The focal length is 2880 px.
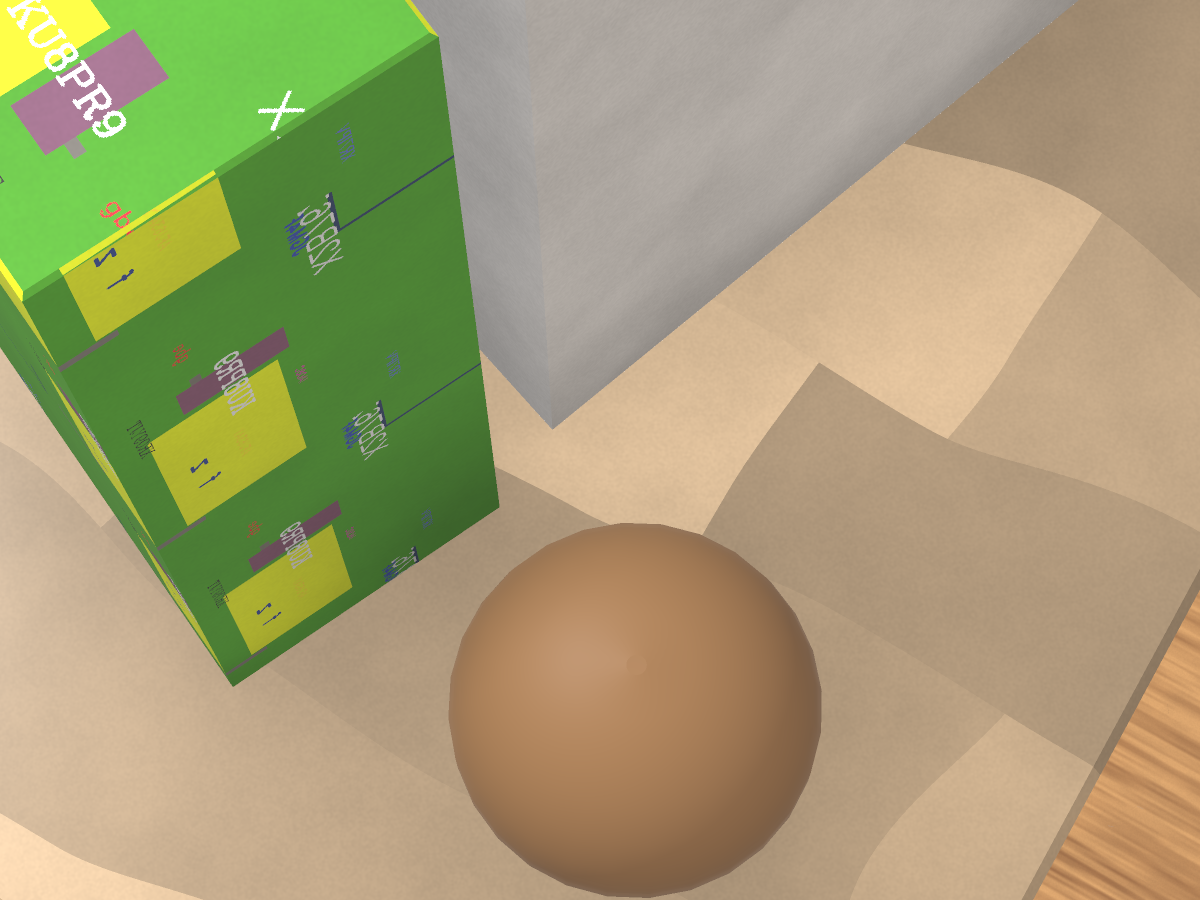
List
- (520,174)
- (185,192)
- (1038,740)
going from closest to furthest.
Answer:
(185,192) → (520,174) → (1038,740)

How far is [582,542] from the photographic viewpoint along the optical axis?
0.51 meters

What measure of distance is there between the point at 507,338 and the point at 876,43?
8.9cm

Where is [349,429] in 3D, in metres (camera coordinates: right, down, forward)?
(-0.041, -0.003, 0.468)

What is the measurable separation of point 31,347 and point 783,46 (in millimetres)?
141

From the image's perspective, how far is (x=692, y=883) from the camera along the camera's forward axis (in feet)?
1.65

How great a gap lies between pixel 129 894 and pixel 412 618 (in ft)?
0.24

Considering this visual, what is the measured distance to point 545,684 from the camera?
486 mm

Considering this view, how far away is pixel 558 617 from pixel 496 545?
0.07 metres

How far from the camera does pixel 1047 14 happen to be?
23.09 inches

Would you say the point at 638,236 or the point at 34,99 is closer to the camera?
the point at 34,99

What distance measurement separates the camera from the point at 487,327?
0.55 m

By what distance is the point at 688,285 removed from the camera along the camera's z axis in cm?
55.5

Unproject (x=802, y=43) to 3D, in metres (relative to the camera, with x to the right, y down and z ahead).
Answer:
(0.034, -0.069, 0.489)

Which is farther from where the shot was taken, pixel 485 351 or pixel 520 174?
pixel 485 351

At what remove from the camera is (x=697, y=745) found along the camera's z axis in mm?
483

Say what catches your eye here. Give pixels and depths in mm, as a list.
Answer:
- ball [635, 710]: 482 mm

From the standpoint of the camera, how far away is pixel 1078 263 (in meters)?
0.58
